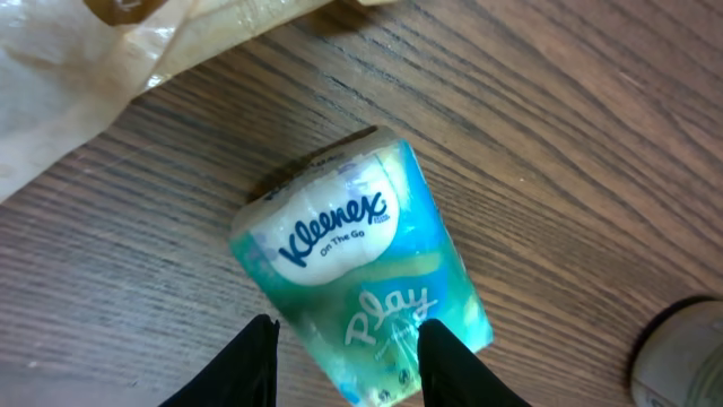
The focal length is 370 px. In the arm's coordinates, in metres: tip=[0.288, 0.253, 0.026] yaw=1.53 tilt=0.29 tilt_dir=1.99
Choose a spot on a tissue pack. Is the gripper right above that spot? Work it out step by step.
Tissue pack: at (342, 247)
Going straight down, the gripper lands at: (357, 335)
Error right in the image ≈ -0.003 m
Error up in the image ≈ 0.025 m
Image right, in the arm's axes = (cos(yaw), sin(yaw)) = (cos(1.53), sin(1.53)) = (0.041, 0.999)
Image up, in the arm's axes = (-sin(yaw), cos(yaw)) = (-0.999, 0.041)
Move = error right × image right + error up × image up = -0.003 × (0.041, 0.999) + 0.025 × (-0.999, 0.041) = (-0.025, -0.002) m
Target = tip + move = (0.288, 0.253) + (-0.025, -0.002) = (0.263, 0.251) m
Length of the move = √((-0.025)² + (-0.002)²) = 0.025 m
Lined up (within 0.02 m)? 0.025 ≥ 0.02, so no
